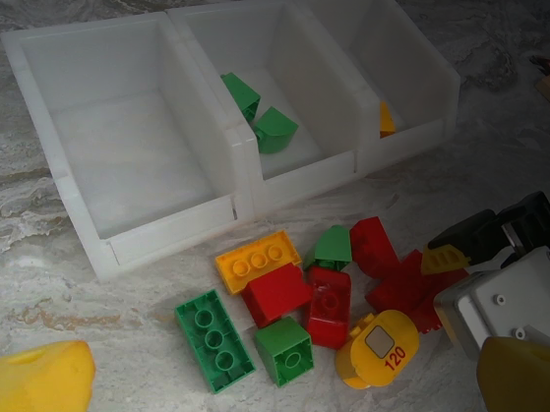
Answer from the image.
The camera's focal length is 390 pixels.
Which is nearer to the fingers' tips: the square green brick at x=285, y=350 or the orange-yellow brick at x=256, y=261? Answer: the square green brick
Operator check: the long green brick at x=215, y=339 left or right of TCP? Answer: left
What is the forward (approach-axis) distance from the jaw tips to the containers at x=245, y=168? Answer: 20.1 cm
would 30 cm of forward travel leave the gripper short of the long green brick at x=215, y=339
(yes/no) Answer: no
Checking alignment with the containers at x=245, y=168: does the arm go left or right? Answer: left
